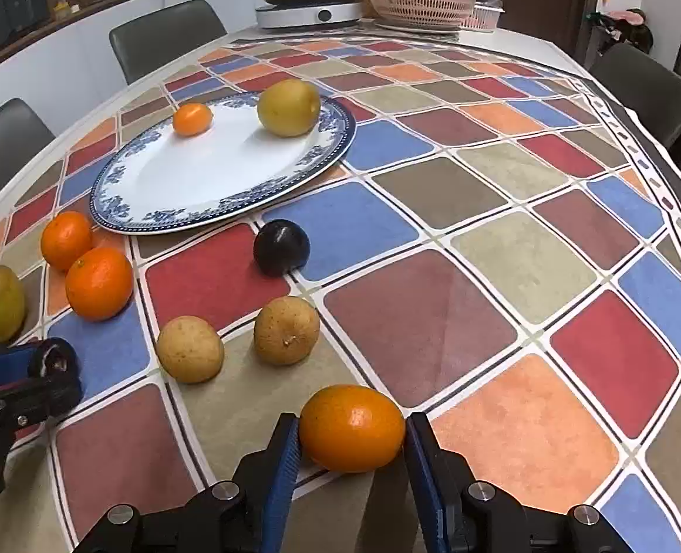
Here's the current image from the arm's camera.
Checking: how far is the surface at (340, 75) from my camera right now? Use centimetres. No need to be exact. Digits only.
39
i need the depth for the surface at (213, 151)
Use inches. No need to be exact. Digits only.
11
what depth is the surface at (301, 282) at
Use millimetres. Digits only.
174
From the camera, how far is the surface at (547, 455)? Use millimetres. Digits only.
112
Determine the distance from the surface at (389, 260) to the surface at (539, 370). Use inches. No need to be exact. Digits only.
4
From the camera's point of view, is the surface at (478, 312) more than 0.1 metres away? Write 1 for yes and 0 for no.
1
